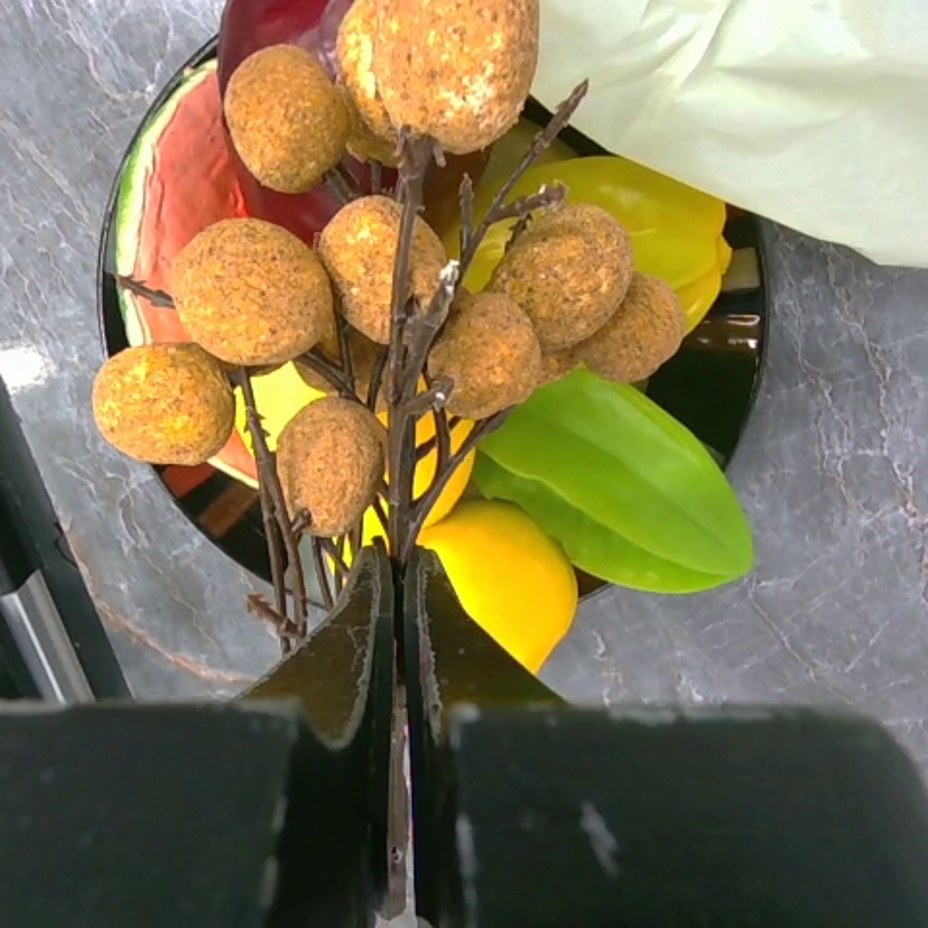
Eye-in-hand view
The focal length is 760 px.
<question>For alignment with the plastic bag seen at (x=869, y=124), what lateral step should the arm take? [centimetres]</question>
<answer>right: 9.4 cm</answer>
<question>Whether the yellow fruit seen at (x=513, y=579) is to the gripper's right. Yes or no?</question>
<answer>yes</answer>
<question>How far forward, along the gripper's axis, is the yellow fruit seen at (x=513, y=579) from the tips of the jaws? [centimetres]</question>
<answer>4.0 cm</answer>
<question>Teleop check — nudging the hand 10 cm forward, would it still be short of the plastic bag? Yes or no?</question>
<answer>no</answer>
